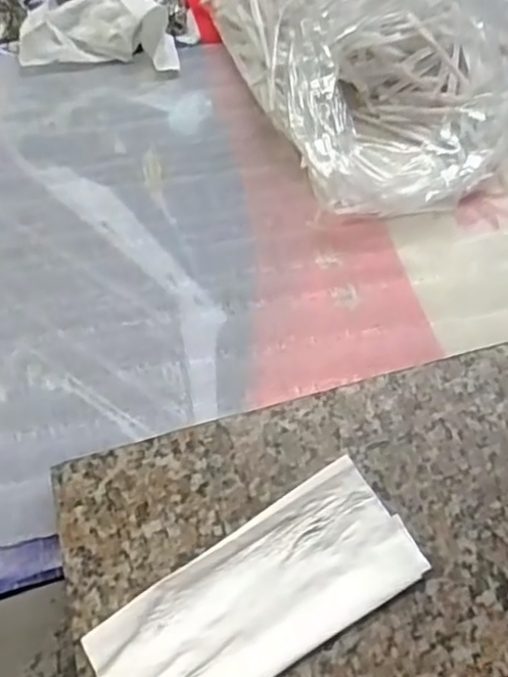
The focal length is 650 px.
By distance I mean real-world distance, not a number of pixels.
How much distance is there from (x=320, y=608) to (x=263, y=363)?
126 millimetres

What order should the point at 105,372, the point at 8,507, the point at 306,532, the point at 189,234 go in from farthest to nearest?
the point at 189,234 > the point at 105,372 > the point at 8,507 > the point at 306,532

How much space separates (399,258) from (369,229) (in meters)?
0.025

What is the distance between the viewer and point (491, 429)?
0.298 m

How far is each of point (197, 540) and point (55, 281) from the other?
6.70 inches

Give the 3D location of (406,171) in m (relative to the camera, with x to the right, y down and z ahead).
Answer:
(0.091, -0.100, 0.384)

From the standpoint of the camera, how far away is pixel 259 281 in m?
0.363

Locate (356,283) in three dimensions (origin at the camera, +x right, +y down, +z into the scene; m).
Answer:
(0.057, -0.031, 0.365)

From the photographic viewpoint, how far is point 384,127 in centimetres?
40.9

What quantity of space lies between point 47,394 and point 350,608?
182 mm

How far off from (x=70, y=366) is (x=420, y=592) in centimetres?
20.3

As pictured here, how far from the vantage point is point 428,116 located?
39.7 cm

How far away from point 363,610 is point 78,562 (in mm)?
119

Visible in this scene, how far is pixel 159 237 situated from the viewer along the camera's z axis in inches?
14.85

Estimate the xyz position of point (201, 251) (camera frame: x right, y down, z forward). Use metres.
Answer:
(-0.030, -0.050, 0.373)

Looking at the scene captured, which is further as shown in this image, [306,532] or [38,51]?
[38,51]

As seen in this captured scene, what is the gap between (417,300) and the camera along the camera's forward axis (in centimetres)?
36.0

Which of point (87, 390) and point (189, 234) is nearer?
point (87, 390)

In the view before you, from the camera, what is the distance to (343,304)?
359 millimetres

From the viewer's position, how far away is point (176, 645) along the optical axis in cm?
25.8

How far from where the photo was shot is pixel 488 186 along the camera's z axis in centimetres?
39.1

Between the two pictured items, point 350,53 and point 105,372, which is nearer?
point 105,372

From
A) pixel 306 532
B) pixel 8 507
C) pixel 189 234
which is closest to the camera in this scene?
pixel 306 532
